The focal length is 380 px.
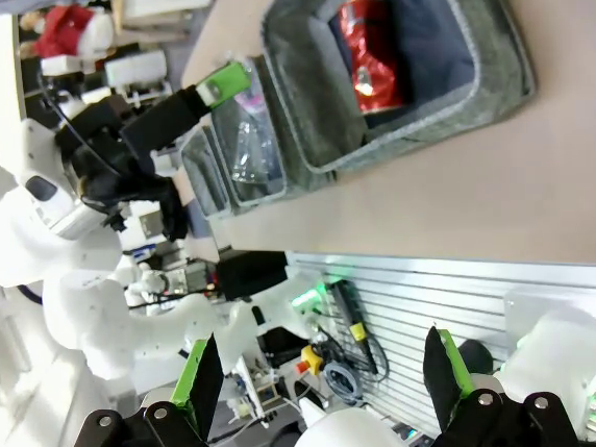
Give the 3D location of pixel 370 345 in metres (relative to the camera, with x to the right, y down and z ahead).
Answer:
(0.183, 0.304, 0.917)

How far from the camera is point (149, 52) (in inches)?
182.35

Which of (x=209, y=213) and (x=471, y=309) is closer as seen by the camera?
(x=471, y=309)

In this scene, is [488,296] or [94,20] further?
[94,20]

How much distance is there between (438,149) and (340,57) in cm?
18.3

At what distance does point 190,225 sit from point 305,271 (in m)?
1.57

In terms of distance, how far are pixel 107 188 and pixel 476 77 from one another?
11.72 inches

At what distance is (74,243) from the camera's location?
334 mm

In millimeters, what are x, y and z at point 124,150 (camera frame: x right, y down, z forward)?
(-142, -61, 289)

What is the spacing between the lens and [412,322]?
74.7 centimetres

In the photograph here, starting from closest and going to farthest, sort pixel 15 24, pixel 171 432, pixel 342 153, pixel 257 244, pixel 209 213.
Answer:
pixel 171 432, pixel 342 153, pixel 257 244, pixel 209 213, pixel 15 24

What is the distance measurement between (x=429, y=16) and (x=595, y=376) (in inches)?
16.98

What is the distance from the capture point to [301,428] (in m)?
2.73

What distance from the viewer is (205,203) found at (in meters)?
1.12

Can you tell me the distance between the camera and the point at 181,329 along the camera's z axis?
3.008 ft

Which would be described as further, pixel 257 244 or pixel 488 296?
pixel 257 244

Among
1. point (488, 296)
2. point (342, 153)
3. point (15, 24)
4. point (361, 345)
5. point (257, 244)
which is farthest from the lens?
point (15, 24)

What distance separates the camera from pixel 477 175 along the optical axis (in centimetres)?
35.1

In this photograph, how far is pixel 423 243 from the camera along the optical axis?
1.483 ft

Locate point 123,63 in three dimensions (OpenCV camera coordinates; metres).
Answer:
(-2.327, -2.193, 4.483)

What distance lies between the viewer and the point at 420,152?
41.3 centimetres

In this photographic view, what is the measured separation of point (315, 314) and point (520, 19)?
92.7 centimetres

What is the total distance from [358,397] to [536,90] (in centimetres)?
95.8
